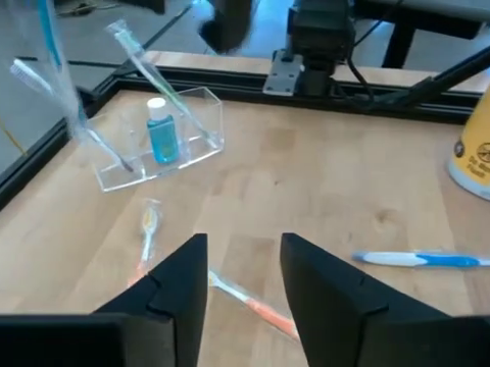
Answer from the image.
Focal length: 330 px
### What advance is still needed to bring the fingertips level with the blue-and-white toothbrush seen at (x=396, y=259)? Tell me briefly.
It's 19.1 cm.

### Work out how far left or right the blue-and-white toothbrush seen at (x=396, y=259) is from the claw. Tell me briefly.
Estimate: 17.6 cm to the right.

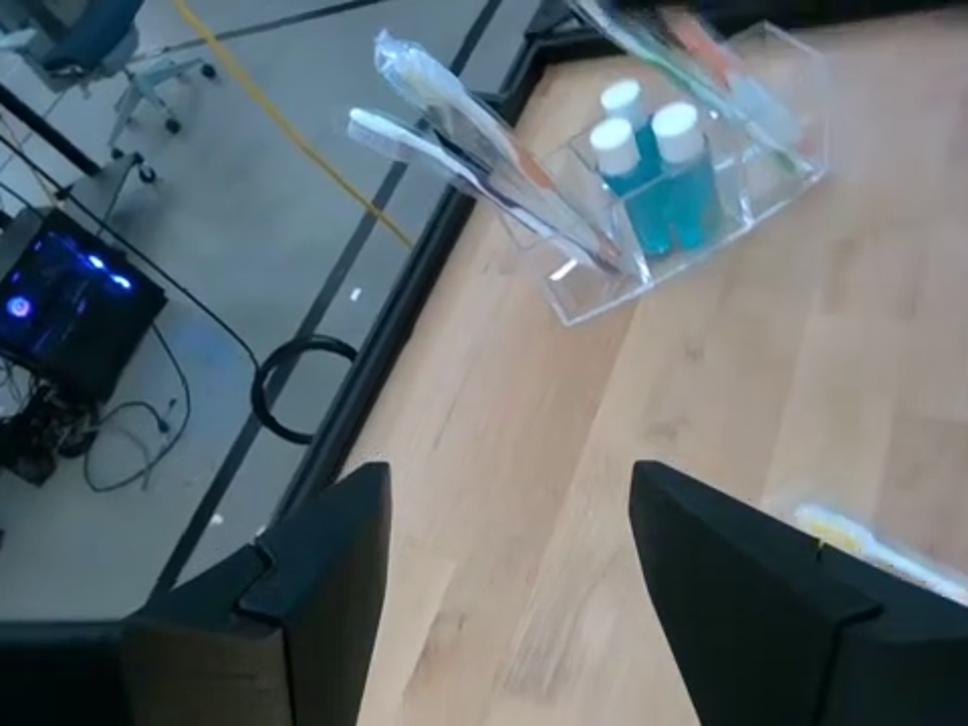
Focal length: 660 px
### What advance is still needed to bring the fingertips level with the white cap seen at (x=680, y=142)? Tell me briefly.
It's 25.9 cm.

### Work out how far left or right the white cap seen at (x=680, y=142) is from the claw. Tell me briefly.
Estimate: 11.0 cm to the right.

